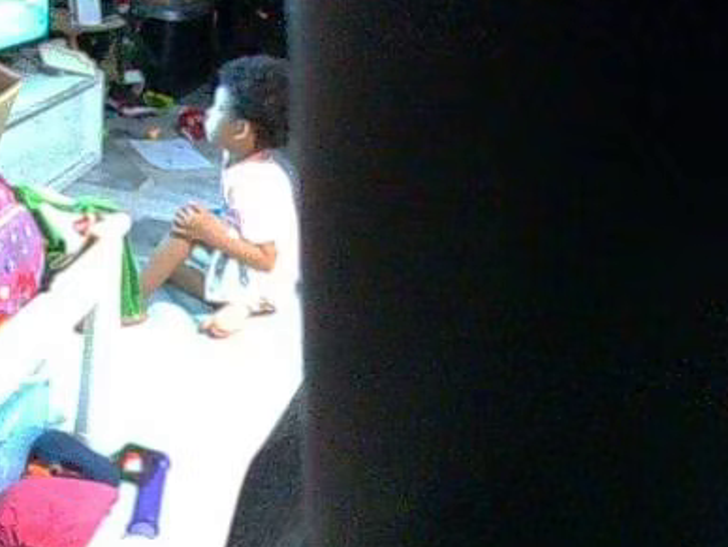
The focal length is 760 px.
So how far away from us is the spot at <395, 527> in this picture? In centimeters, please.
7.1 centimeters
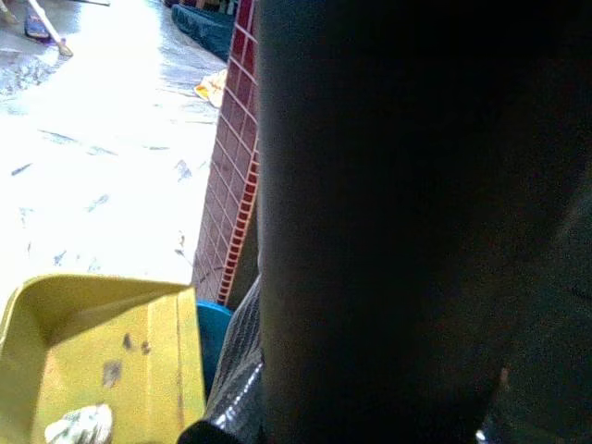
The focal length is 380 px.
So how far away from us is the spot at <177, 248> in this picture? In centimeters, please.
114.5 centimeters
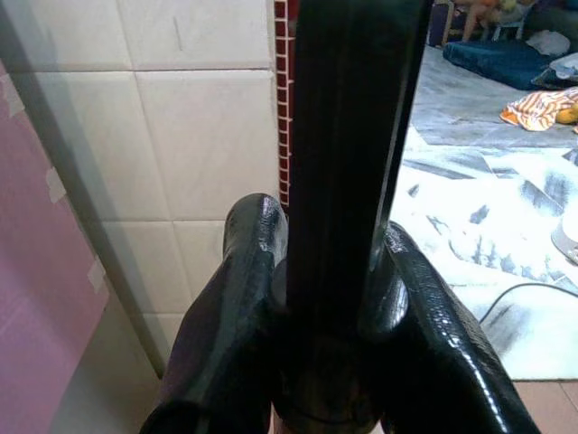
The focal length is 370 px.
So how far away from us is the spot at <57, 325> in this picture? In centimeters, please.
40.6 centimeters
